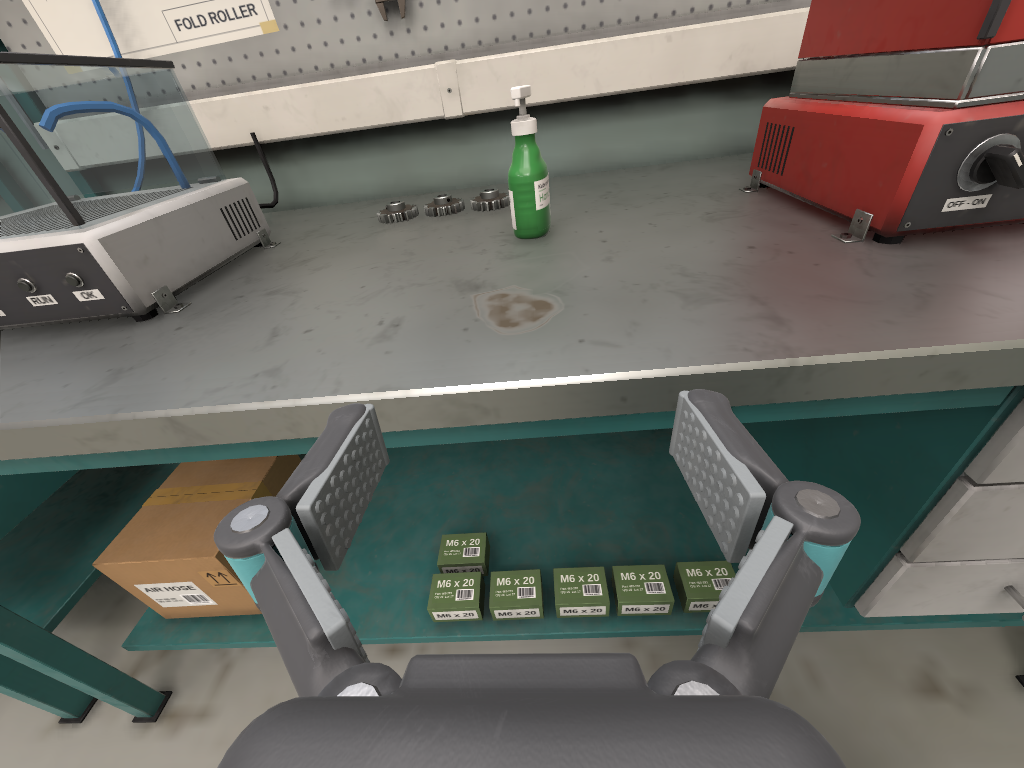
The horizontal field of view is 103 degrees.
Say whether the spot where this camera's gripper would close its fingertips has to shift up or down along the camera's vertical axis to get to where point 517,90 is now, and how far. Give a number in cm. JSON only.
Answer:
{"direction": "up", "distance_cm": 33.3}

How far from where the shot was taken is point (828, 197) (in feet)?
1.495

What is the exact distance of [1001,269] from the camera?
0.336 metres

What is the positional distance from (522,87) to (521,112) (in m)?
0.035

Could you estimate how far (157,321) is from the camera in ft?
1.514

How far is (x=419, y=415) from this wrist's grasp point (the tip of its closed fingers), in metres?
0.187

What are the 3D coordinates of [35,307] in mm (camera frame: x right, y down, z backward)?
(-525, -84, -448)

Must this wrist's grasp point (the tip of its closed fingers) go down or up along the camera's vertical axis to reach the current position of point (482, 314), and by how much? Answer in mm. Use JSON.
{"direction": "up", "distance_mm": 79}

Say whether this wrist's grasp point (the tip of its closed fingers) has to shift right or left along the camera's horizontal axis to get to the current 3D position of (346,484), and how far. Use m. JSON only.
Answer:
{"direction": "left", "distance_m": 0.050}

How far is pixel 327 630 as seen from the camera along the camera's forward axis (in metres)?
0.069

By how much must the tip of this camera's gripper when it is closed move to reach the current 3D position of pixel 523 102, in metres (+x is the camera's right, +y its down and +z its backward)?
(0.009, -0.343, -0.340)

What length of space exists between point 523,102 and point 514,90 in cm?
3.7

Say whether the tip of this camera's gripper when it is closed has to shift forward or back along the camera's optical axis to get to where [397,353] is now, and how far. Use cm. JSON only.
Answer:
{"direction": "forward", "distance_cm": 20.5}

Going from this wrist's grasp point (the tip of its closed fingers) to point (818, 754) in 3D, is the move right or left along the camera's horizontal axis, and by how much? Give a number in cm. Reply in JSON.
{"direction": "right", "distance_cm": 2.7}

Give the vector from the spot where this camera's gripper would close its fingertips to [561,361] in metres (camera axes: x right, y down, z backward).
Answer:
(0.033, -0.031, -0.168)

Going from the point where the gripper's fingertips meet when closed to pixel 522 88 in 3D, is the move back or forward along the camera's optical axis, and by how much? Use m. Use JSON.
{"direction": "forward", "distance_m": 0.310}

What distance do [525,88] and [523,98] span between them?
0.067 feet

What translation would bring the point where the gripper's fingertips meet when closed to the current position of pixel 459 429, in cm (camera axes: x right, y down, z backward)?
(-5.1, 2.7, -22.7)

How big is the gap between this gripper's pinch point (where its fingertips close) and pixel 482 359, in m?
0.188

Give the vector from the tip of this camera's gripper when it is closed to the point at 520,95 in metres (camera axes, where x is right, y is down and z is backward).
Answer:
(0.005, -0.329, -0.308)
